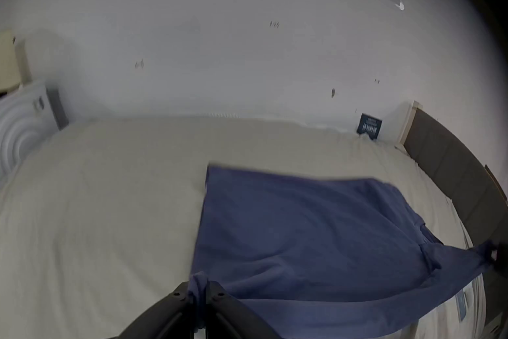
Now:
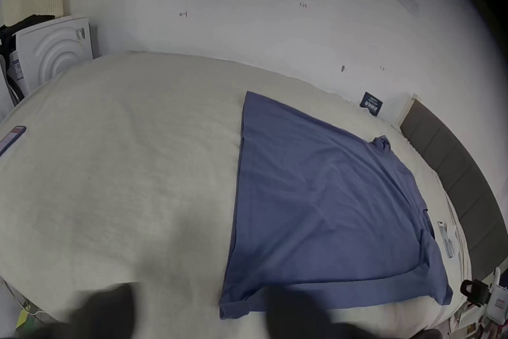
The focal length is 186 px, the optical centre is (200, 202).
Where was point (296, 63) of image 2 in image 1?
[275, 97]
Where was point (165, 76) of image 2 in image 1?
[107, 173]
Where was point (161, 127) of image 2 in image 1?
[87, 292]
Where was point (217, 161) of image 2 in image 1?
out of view
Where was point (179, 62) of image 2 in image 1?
[133, 134]
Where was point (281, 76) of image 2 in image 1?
[258, 124]
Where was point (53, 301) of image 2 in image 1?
out of view
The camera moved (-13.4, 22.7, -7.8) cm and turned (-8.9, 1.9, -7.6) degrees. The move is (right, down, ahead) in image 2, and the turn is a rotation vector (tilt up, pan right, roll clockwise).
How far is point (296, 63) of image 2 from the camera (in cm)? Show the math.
Same point in image 1: (275, 97)
Lens distortion: too large to triangulate
Depth by eye ~ 80.6 cm
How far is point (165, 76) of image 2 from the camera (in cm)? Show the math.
Same point in image 1: (107, 173)
Lens distortion: too large to triangulate
Depth by eye ~ 50.8 cm
